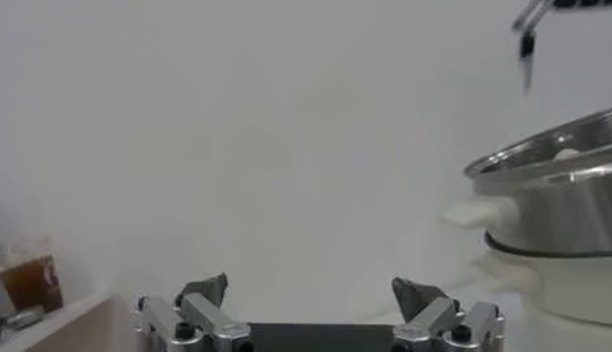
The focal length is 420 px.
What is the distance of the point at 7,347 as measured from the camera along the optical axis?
1.703ft

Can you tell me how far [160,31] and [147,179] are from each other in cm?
25.4

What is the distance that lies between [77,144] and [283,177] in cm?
37.2

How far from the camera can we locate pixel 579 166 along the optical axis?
297 mm

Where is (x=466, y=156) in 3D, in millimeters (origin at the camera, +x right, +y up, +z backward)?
(269, 33, -716)

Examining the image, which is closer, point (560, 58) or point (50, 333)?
point (50, 333)

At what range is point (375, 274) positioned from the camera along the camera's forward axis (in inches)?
28.58

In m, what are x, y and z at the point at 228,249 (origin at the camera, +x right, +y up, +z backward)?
(-0.136, -0.129, -0.733)

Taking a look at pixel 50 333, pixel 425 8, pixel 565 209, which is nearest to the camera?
pixel 565 209

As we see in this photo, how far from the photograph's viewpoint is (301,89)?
2.344 feet

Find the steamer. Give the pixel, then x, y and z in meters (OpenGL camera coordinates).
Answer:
(599, 186), at (0.201, -0.008, -0.291)

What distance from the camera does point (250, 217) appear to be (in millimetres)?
729

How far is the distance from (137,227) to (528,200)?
2.060 feet

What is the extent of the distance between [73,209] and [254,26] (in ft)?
1.498

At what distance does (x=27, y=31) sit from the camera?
71.9 cm

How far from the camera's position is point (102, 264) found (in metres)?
0.744

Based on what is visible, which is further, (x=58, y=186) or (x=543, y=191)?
(x=58, y=186)

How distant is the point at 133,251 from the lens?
74.0 cm
